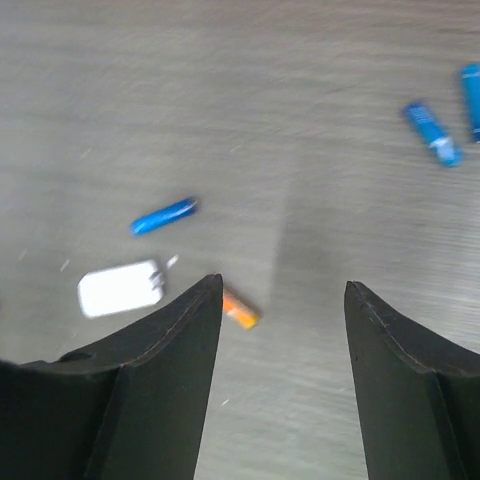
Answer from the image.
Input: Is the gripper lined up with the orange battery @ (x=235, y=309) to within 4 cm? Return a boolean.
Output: false
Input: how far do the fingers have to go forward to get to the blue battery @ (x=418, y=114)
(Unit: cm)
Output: 11.0
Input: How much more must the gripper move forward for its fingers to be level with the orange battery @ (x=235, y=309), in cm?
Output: 3.8
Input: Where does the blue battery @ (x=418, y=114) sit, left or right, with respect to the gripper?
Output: right
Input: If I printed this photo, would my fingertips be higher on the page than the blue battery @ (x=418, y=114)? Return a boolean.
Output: false
